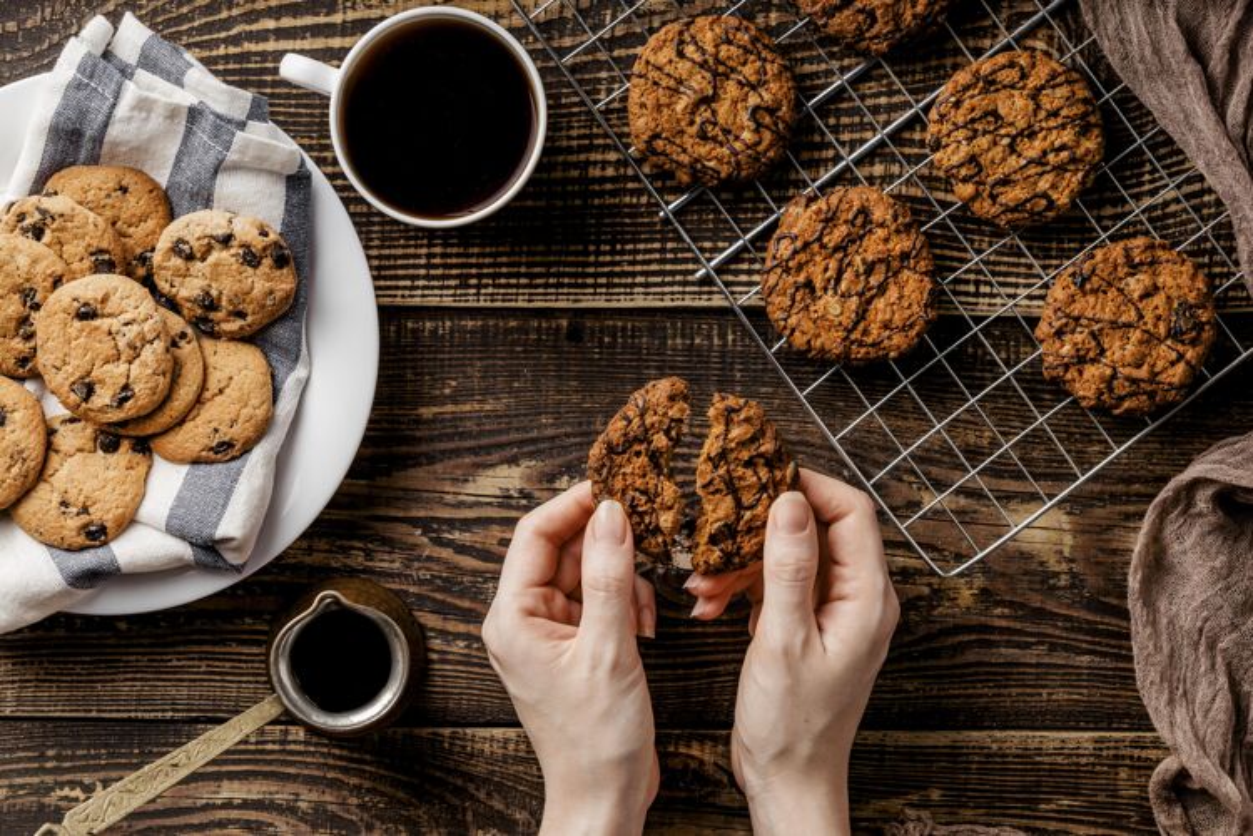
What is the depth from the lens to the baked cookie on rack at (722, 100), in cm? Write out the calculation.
Edges: (626, 103), (798, 103)
Real size parallel to the image plane ≈ 7.5 cm
Size in pixels = 798 - 626 = 172 px
Focal length ≈ 1900 px
Depth = focal length × real size / size in pixels = 1900 × 7.5 / 172 = 82.8 cm
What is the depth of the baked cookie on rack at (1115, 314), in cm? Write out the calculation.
Edges: (1034, 331), (1217, 331)
Real size parallel to the image plane ≈ 8.0 cm
Size in pixels = 1217 - 1034 = 183 px
Depth = focal length × real size / size in pixels = 1900 × 8.0 / 183 = 83.1 cm
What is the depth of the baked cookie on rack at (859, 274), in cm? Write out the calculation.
Edges: (848, 186), (848, 363)
Real size parallel to the image plane ≈ 7.8 cm
Size in pixels = 363 - 186 = 177 px
Depth = focal length × real size / size in pixels = 1900 × 7.8 / 177 = 83.7 cm
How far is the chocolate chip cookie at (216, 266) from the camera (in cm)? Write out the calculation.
Edges: (151, 275), (298, 275)
Real size parallel to the image plane ≈ 6.3 cm
Size in pixels = 298 - 151 = 147 px
Depth = focal length × real size / size in pixels = 1900 × 6.3 / 147 = 81.4 cm
